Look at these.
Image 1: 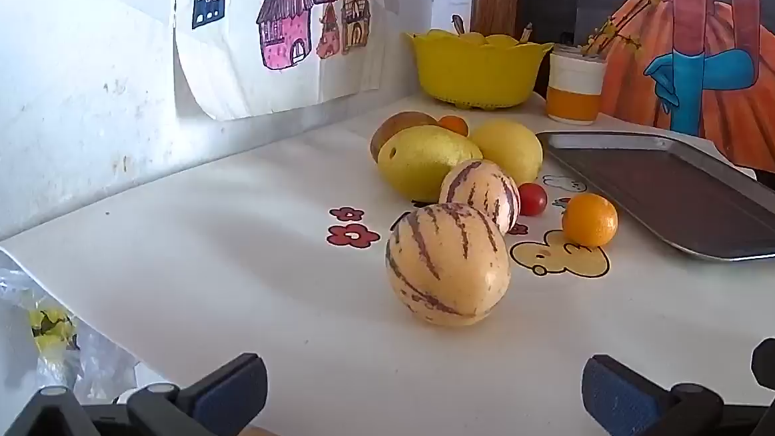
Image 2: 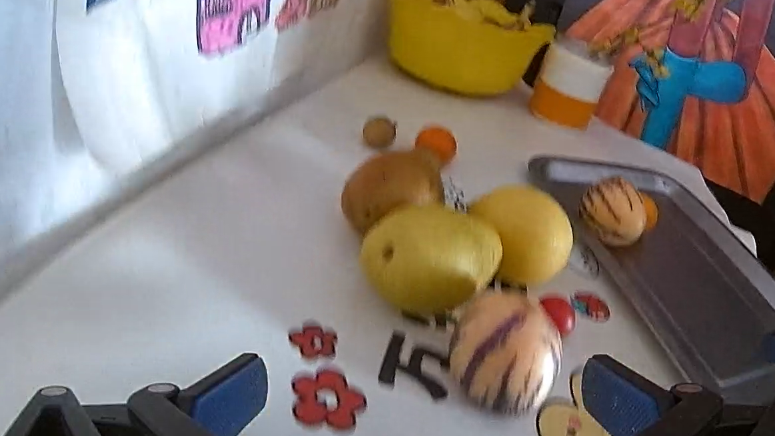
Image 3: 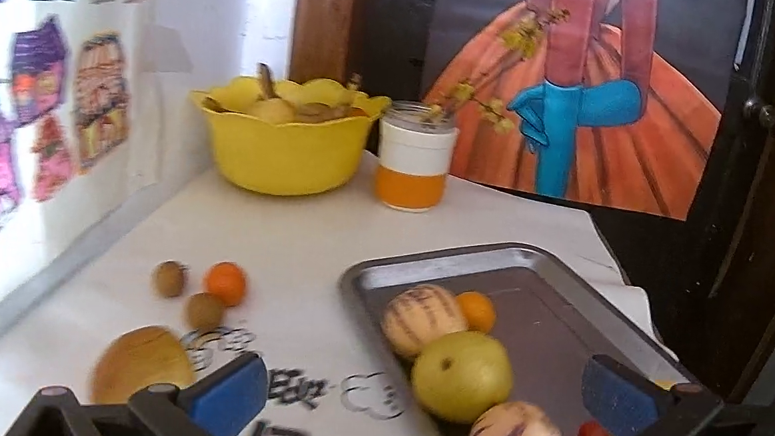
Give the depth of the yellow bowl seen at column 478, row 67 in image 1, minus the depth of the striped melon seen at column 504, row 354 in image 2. 42.9 cm
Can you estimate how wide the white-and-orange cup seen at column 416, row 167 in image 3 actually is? 7.8 cm
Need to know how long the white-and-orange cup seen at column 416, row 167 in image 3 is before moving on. 11.5 cm
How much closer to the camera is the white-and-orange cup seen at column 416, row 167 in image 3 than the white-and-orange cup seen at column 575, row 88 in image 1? 12.1 cm
